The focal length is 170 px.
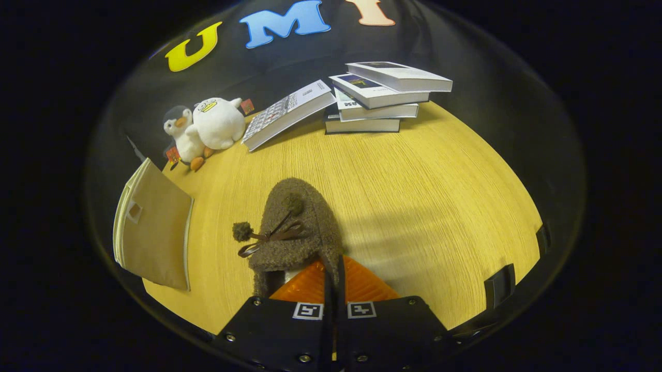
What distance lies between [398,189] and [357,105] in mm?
198

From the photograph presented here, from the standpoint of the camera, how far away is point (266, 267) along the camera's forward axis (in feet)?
0.407

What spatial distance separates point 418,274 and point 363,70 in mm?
471

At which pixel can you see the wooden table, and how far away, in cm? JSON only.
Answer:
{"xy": [424, 196], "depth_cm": 23.8}

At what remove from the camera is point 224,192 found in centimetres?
31.1

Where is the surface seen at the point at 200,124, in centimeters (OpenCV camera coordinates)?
(-37.0, -21.6, 31.7)

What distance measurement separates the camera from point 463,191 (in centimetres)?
22.8

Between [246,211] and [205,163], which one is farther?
[205,163]

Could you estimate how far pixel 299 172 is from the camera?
30.3 centimetres

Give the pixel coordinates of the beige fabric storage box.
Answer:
(155, 227)

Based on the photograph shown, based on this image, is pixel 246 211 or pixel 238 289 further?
pixel 246 211

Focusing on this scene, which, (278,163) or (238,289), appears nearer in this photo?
(238,289)

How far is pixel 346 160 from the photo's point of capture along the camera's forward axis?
0.299m

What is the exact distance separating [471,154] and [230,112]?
0.618 m

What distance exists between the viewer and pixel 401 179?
0.261 meters

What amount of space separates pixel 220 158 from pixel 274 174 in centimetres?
22.6

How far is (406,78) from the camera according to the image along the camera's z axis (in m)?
0.218

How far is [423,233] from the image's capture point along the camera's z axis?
206 millimetres

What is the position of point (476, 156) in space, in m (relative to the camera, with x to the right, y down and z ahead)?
(0.299, -0.089, 0.261)

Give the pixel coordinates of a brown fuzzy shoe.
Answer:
(303, 217)
